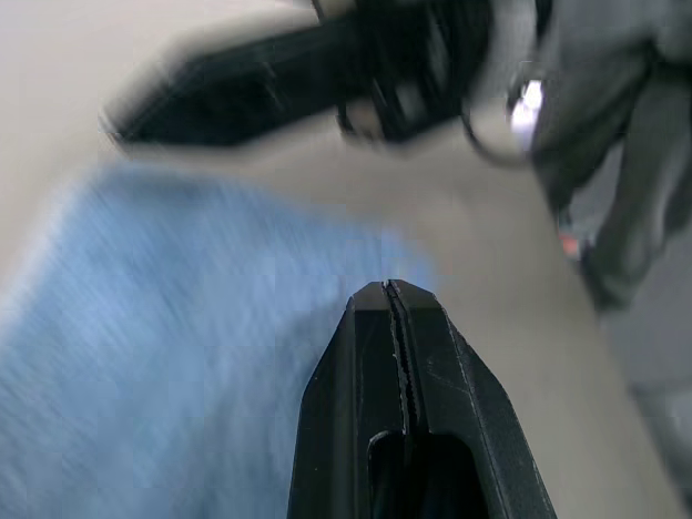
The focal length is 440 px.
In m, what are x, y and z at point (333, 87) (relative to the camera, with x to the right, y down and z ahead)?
(-0.003, -0.045, 0.114)

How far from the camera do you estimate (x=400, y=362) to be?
0.067 m

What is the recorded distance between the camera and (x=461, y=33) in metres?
0.114

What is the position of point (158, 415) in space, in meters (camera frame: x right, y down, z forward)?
(-0.044, 0.036, 0.102)

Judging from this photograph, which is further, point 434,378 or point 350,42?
point 350,42

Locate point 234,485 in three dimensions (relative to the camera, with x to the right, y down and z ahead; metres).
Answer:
(-0.024, 0.049, 0.093)

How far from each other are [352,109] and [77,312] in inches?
3.72

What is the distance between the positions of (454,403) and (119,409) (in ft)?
0.266

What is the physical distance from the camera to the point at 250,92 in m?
0.106

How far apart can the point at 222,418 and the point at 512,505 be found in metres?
0.071

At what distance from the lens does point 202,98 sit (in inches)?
4.04

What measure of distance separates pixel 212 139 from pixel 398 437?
8.5cm

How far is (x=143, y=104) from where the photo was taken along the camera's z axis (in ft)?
0.330

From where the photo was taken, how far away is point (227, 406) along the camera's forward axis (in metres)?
0.105

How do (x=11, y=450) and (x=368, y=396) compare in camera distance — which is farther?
(x=11, y=450)

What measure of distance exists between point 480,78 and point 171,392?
118 millimetres

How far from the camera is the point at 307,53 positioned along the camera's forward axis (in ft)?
0.348

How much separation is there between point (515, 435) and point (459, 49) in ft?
0.323

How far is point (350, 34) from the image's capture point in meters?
0.109

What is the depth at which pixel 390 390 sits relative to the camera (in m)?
0.062

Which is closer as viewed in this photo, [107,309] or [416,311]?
[416,311]
